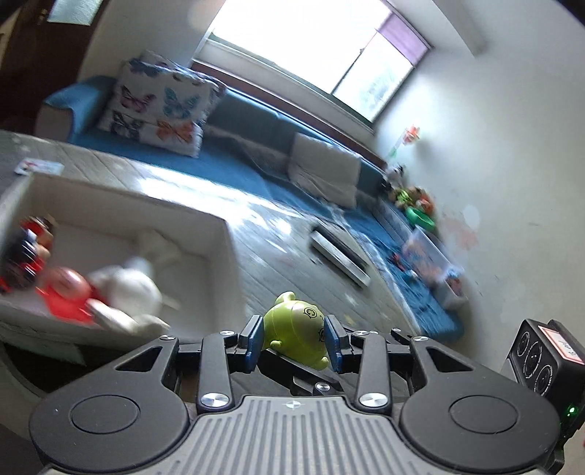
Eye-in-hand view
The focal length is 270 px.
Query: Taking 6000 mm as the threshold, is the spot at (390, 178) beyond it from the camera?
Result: no
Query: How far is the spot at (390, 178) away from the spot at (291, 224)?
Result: 2094 mm
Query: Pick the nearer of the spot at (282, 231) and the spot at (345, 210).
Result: the spot at (282, 231)
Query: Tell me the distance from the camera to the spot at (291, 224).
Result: 616 mm
